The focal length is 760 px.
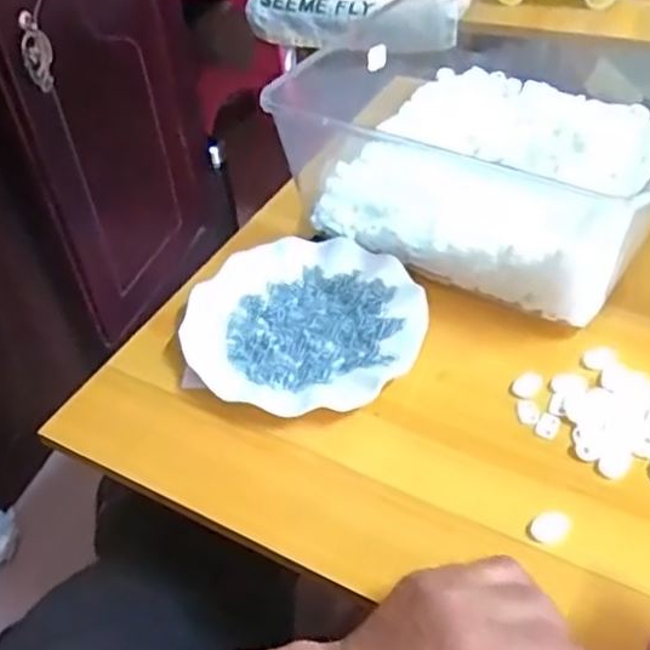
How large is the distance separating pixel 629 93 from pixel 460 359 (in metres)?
1.082

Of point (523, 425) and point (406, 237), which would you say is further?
point (406, 237)

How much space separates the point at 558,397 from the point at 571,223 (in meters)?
0.140

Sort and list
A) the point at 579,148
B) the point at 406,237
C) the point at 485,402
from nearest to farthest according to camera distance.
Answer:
1. the point at 485,402
2. the point at 406,237
3. the point at 579,148

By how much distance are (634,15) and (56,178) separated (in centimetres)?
80.1

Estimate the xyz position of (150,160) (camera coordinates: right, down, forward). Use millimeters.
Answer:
(-264, -249, 1145)

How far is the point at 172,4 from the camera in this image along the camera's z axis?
3.563 feet

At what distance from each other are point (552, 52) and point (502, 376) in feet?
3.399

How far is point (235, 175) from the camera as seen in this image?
147.7 centimetres

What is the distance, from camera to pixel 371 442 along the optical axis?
1.714 ft

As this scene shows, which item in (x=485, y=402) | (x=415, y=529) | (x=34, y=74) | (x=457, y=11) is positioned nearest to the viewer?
(x=415, y=529)

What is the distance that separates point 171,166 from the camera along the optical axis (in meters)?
1.193

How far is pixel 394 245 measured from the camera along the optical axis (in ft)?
2.011

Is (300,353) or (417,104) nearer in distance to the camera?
(300,353)

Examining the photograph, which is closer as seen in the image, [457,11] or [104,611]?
[104,611]

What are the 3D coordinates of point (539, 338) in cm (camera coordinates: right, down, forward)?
(16.1, 1.0, 57.4)

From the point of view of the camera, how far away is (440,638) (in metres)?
0.346

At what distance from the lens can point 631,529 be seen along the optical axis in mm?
456

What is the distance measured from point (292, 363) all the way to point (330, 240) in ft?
0.442

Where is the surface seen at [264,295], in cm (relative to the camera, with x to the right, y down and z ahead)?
(-4.9, -2.4, 62.4)

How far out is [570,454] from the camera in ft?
1.643

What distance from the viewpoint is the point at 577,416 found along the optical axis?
0.518m

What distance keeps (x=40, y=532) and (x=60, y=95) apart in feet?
1.943
